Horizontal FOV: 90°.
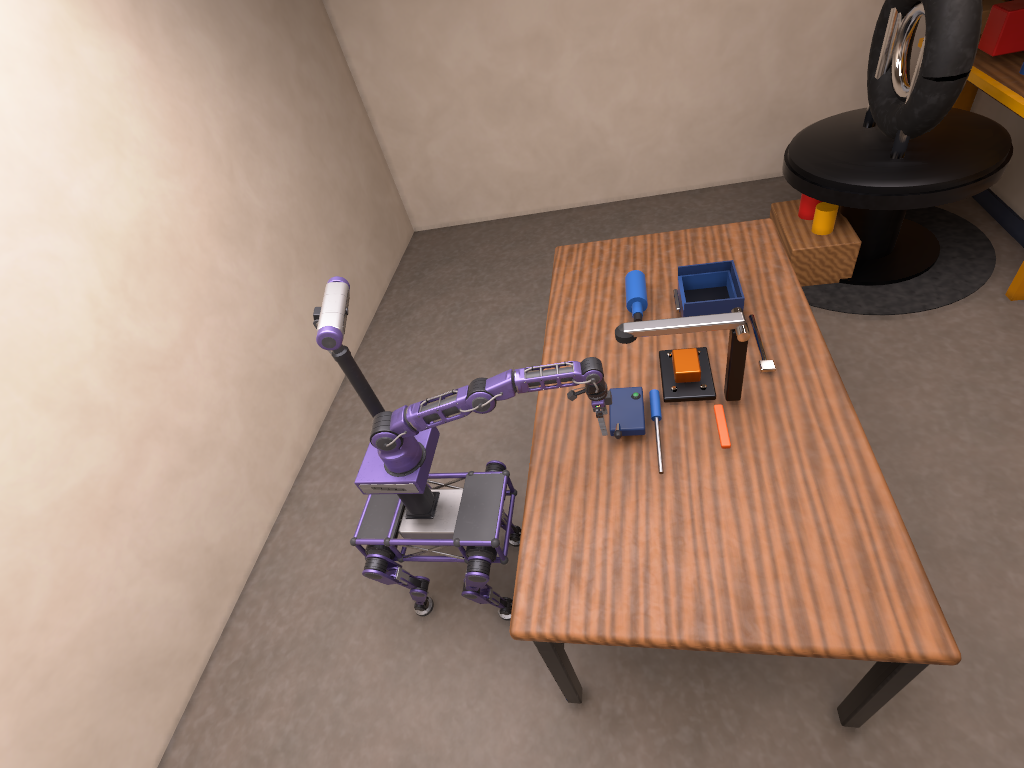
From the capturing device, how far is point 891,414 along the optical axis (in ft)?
8.448

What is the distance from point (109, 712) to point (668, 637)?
220.7 centimetres

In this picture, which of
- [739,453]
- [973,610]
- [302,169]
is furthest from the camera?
[302,169]

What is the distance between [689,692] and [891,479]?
1.349 meters

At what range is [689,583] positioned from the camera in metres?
1.412

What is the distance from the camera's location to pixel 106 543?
2059 millimetres

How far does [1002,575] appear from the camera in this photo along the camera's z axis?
1.992 m

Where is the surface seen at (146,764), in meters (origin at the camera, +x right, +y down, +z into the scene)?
(-1.535, 1.598, 2.157)

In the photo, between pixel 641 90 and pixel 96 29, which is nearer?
pixel 96 29

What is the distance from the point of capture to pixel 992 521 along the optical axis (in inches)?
83.94

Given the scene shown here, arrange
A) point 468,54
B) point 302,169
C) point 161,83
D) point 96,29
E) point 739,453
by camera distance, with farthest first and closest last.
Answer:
point 468,54 → point 302,169 → point 161,83 → point 96,29 → point 739,453

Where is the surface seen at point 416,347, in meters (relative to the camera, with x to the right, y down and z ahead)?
(-0.714, -0.273, 3.837)

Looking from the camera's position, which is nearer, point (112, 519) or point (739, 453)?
point (739, 453)

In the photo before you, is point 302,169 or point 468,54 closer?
point 302,169

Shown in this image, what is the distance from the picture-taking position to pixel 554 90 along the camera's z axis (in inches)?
160.61

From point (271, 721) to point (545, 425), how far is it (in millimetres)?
1780

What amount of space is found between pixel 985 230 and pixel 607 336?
3016 millimetres

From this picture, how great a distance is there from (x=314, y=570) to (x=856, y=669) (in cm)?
244.7

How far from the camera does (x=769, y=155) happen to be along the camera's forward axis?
4.235 meters

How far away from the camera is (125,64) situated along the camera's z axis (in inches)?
89.52

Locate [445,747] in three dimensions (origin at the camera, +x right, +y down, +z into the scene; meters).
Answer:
(-0.261, 1.425, 2.013)

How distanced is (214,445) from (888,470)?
3.263m

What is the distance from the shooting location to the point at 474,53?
396.0cm
